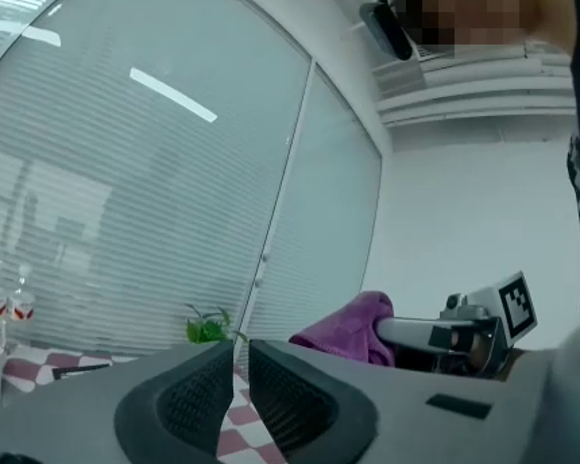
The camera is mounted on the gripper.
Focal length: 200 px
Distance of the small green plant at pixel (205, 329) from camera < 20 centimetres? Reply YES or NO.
NO.
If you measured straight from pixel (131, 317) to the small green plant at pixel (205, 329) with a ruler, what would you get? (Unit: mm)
Close to 237 millimetres.
